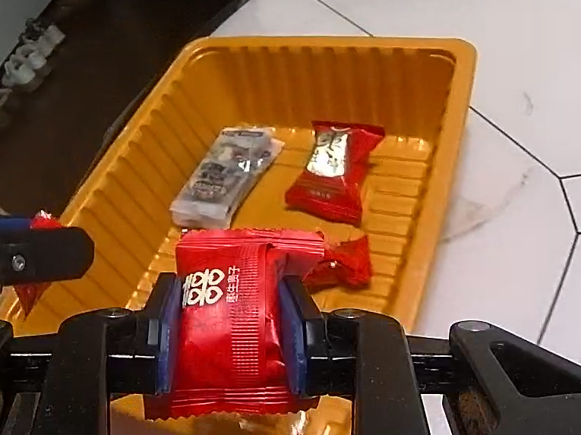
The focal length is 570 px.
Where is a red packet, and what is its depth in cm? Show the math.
Location: (325, 190)
Opposite edges: (320, 217), (346, 124)
Apparent size = √((346 − 320)² + (217 − 124)²) = 97 px
Physical size ≈ 6.2 cm
Distance from the camera = focal length × physical size / apparent size = 570 × 6.2 / 97 = 36.4 cm
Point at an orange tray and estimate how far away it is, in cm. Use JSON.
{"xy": [409, 88], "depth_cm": 36.4}
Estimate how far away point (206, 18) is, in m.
2.25
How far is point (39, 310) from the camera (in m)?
0.30
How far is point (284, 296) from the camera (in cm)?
12.8
